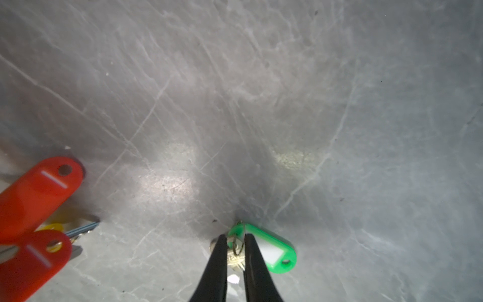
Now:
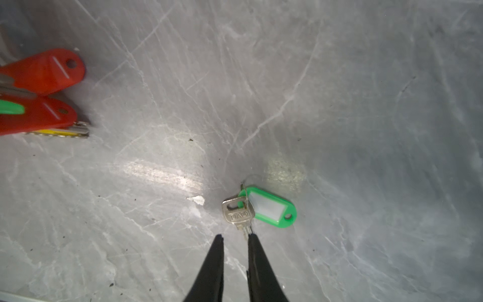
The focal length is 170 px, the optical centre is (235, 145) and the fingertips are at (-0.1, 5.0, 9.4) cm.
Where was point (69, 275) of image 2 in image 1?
out of view
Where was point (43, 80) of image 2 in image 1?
[33, 205]
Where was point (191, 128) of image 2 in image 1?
[212, 209]
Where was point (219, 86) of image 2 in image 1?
[239, 158]
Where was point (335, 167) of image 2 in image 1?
[388, 222]
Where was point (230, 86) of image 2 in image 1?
[252, 156]
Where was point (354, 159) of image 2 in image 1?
[410, 209]
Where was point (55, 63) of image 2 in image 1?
[46, 177]
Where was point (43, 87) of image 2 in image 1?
[33, 216]
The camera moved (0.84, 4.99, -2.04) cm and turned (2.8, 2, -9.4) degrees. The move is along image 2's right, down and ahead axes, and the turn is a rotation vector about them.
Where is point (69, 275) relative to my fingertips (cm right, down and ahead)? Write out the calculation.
Same point in image 1: out of view, so can't triangulate
Estimated depth ≈ 14.4 cm
Right of the camera ≈ -14.1 cm
Down from the camera ≈ 10.4 cm
From the fingertips = (right, down, depth) − fingertips = (-14.1, 10.4, 14.4) − (-0.1, 5.0, 9.4) = (-14.0, 5.4, 5.0) cm
Is that point where the fingertips would close? no
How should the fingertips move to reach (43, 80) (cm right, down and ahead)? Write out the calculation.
Same point in image 1: (33, 205)
Lens distortion: small
Corrected for the turn = (33, 205) rotated by (-2.8, -2, 9.4) degrees = (7, 181)
Disparity in y = 181 − 80 = 101 px
Pixels from centre = 181 − 145 = 36 px
Depth = (focal length × move down − pixels from centre × move ahead) / disparity = (170 × 4.99 − 36 × (-2.04)) / 101 = (848.3 − (-73.44)) / 101 = 921.74 / 101 = 9.1 cm
Right of the camera ≈ -10.4 cm
Down from the camera ≈ -3.3 cm
From the fingertips = (right, down, depth) − fingertips = (-10.4, -3.3, 9.1) − (-0.1, 5.0, 9.4) = (-10.3, -8.3, -0.3) cm
Is that point where the fingertips would close? no
